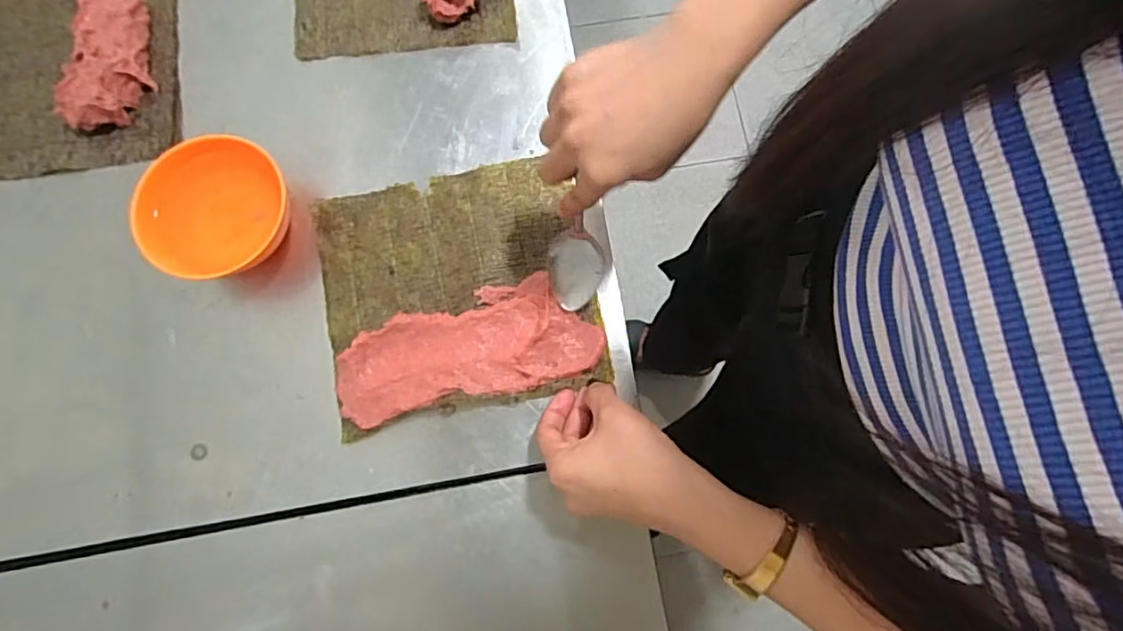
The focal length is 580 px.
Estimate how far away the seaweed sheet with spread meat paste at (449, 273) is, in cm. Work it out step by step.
Edge pixels: (321, 275), (562, 226)
Physical size ~ 18.4 cm
Size in the image = sqrt((562 - 321)**2 + (275 - 226)**2) = 246 px
Depth = focal length * physical size / size in the image = 580 * 18.4 / 246 = 43.4 cm
